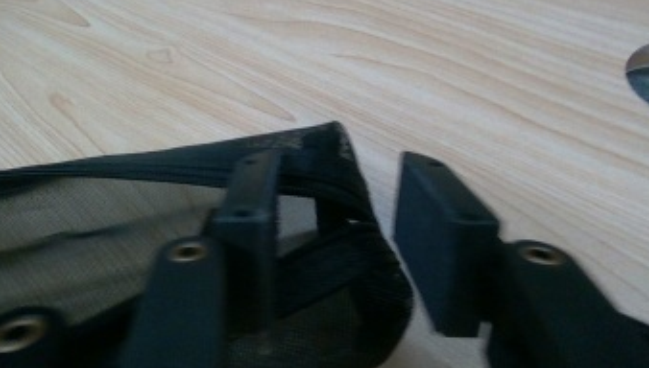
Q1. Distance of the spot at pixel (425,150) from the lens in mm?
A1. 186

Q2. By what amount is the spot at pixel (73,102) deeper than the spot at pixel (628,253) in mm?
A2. 78

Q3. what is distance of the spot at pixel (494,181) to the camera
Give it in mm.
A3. 174

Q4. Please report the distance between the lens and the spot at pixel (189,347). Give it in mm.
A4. 51

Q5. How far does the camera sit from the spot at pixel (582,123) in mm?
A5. 183

